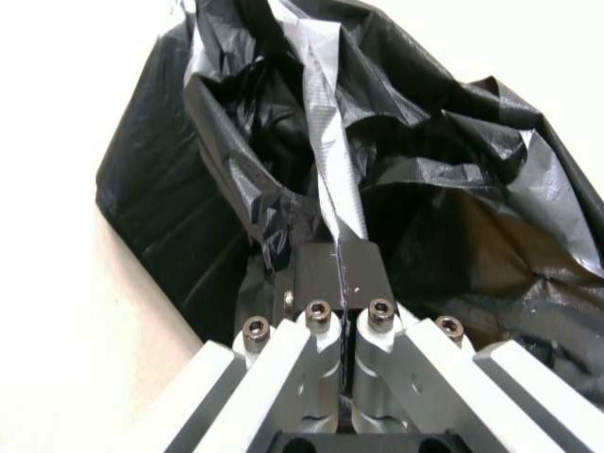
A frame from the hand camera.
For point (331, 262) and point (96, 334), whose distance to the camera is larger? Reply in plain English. Of point (331, 262) and point (96, 334), the one sitting further away is point (96, 334).
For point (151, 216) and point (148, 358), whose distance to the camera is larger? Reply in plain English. Of point (151, 216) and point (148, 358), the one sitting further away is point (148, 358).
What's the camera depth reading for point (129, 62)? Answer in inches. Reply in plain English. The estimated depth of point (129, 62) from the camera is 10.0 inches.
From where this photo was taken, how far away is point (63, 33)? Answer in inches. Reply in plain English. From the lens, point (63, 33) is about 9.3 inches away.
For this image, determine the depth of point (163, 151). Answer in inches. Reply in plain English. Looking through the camera, point (163, 151) is about 9.4 inches away.
